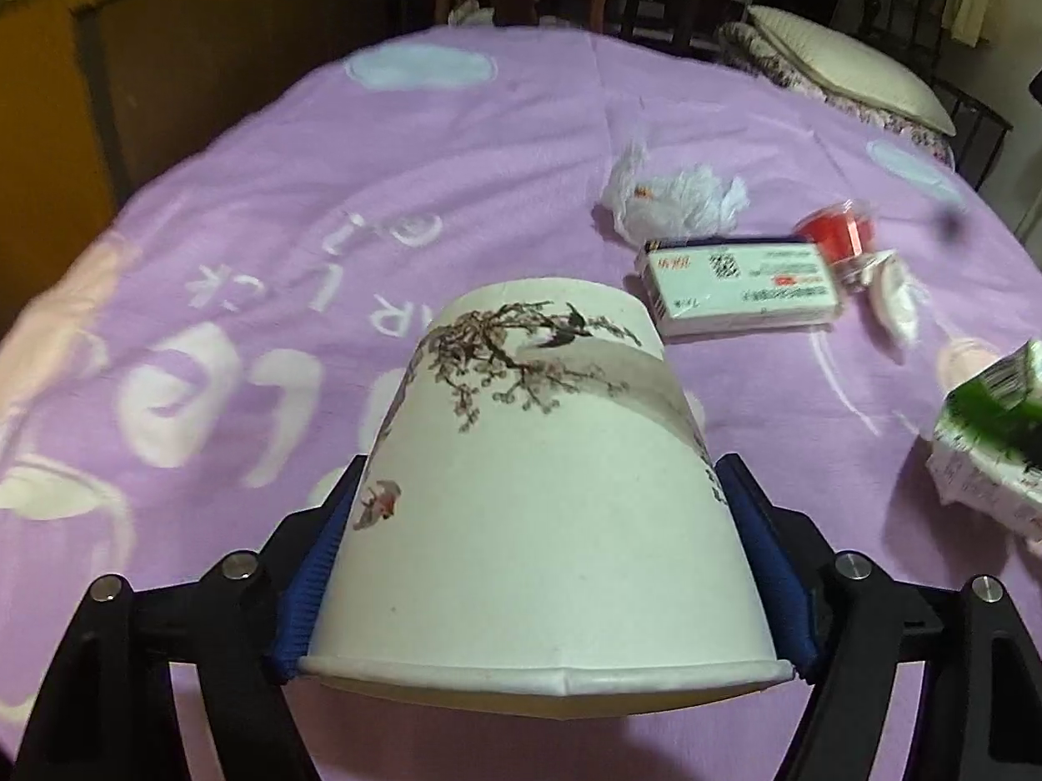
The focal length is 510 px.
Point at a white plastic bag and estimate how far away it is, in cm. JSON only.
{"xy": [693, 202], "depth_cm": 26.9}
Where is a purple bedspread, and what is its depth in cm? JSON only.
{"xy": [202, 376], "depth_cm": 17.2}
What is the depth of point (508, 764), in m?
0.10
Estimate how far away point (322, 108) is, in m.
0.37
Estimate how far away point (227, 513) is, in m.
0.14
